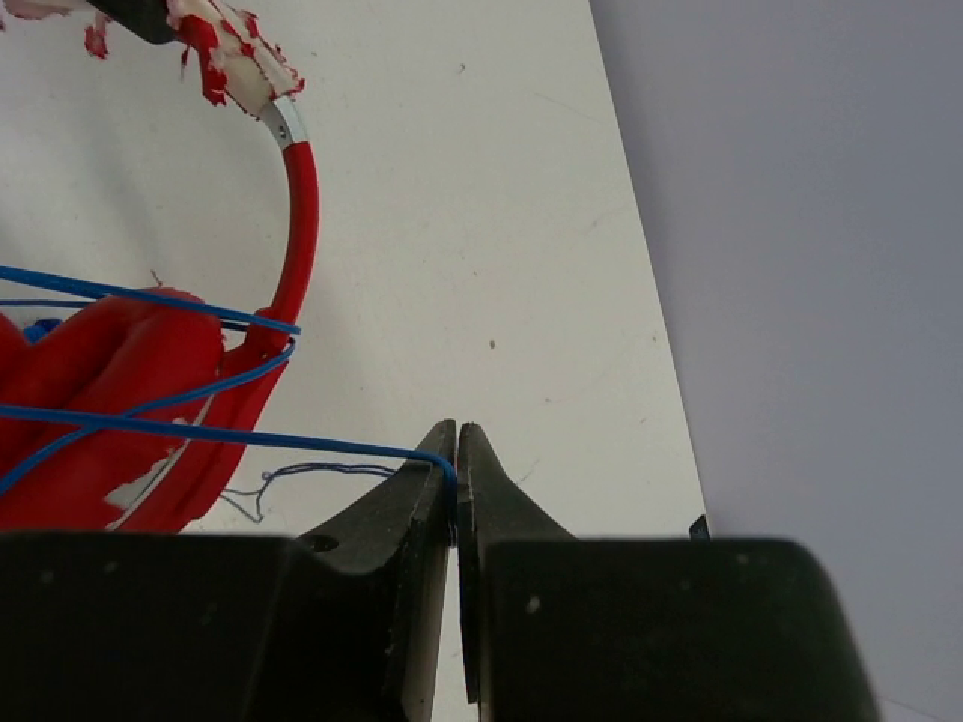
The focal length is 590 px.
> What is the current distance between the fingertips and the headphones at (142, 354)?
Approximately 3.5 inches
